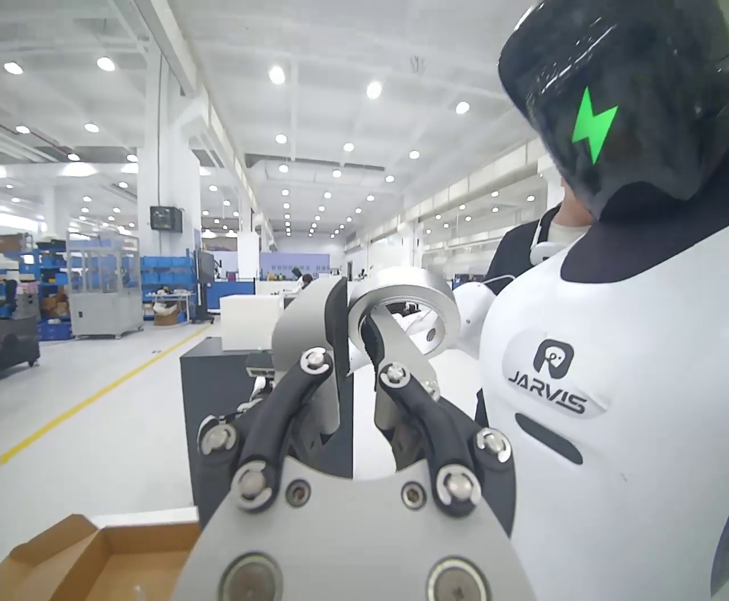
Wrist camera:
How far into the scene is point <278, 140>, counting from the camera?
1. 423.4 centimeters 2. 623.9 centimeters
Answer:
2
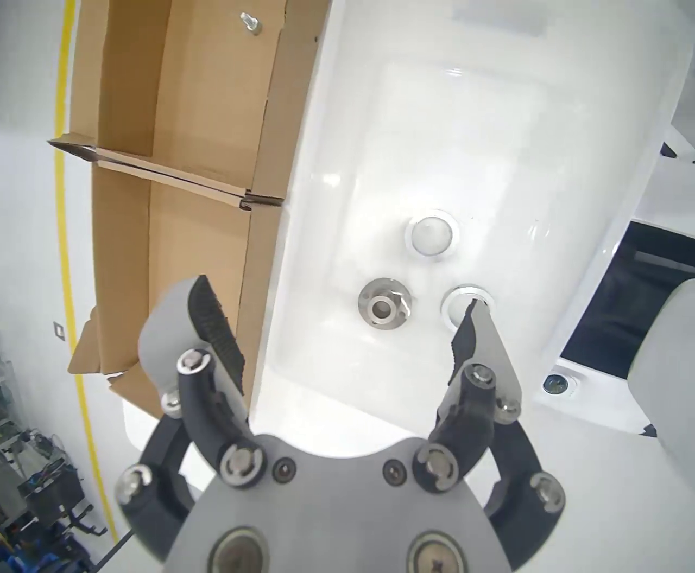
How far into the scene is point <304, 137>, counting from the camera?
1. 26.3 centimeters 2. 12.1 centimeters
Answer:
1
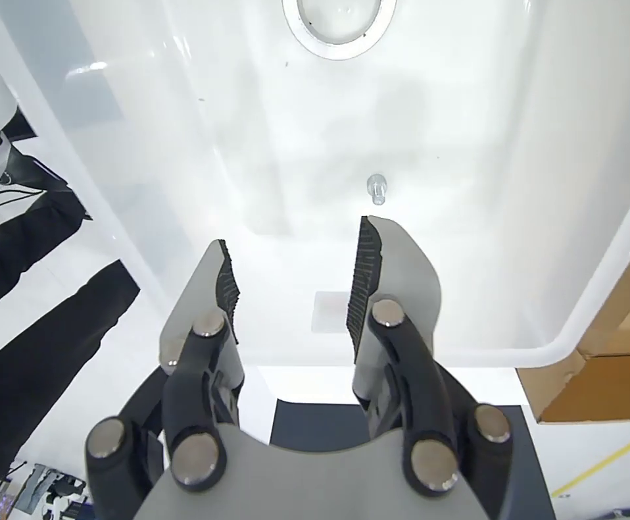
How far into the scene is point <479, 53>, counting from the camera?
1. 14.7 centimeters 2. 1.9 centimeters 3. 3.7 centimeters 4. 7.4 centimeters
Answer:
1
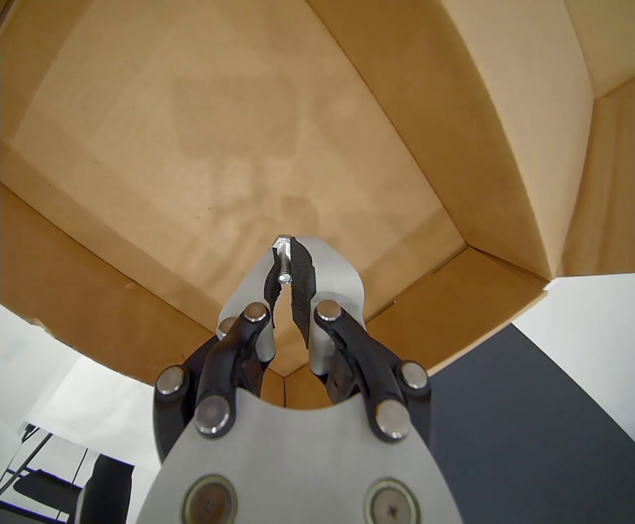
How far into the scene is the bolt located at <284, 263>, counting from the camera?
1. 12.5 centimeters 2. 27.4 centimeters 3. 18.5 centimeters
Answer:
1
